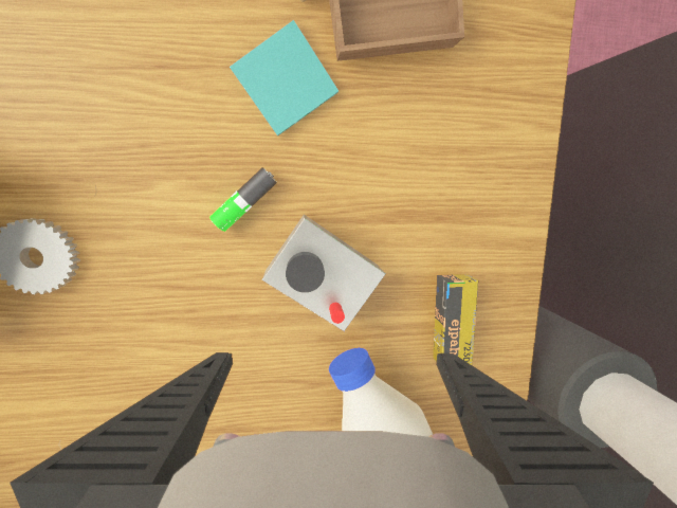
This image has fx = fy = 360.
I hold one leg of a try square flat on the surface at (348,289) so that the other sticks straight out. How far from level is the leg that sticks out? around 90 deg
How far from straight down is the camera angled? around 13 deg
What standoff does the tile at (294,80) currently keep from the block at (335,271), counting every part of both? around 0.056 m
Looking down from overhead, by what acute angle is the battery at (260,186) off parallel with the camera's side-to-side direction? around 42 deg
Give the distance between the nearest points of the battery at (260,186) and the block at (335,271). around 0.029 m
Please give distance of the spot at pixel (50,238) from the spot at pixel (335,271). around 0.190 m
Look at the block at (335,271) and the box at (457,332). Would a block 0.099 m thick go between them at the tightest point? no
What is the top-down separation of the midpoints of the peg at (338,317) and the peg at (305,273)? around 0.034 m
